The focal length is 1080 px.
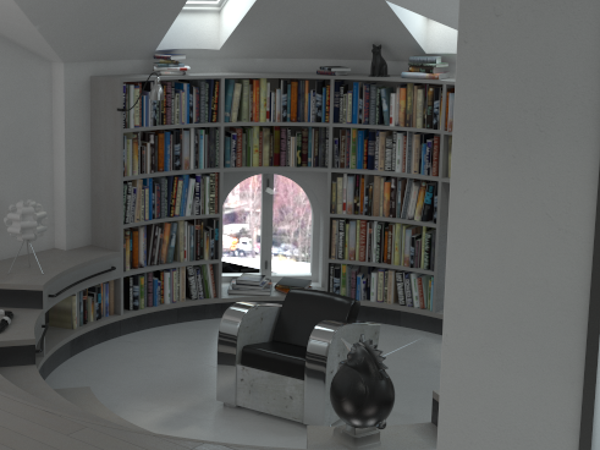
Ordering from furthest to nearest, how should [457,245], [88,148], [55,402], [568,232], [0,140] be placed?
[88,148]
[0,140]
[55,402]
[457,245]
[568,232]

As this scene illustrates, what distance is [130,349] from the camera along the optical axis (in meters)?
8.31

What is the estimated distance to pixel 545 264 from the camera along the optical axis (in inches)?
146

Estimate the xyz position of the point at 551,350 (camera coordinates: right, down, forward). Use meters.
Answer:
(0.84, 0.42, 3.74)

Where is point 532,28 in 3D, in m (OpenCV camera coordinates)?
(0.76, -0.64, 3.59)

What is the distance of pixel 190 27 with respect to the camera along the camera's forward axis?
28.7 feet

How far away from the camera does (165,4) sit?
7936mm

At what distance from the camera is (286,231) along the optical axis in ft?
85.8

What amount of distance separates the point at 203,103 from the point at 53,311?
2065 mm

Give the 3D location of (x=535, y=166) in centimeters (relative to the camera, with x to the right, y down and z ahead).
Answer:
(78, -19, 366)

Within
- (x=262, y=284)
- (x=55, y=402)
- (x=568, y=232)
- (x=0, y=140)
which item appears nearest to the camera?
(x=568, y=232)

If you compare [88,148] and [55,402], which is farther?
[88,148]

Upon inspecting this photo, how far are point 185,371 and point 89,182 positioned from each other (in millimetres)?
1765

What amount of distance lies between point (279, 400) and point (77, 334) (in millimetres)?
1935

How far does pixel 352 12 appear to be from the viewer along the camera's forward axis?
334 inches

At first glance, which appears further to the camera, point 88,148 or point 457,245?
point 88,148

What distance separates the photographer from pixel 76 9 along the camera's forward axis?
7.31 metres

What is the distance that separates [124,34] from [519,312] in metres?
5.14

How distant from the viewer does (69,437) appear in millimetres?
4947

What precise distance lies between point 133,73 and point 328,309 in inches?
107

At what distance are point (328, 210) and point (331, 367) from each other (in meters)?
2.49

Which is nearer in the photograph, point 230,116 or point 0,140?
point 0,140

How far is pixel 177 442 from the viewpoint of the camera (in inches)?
195
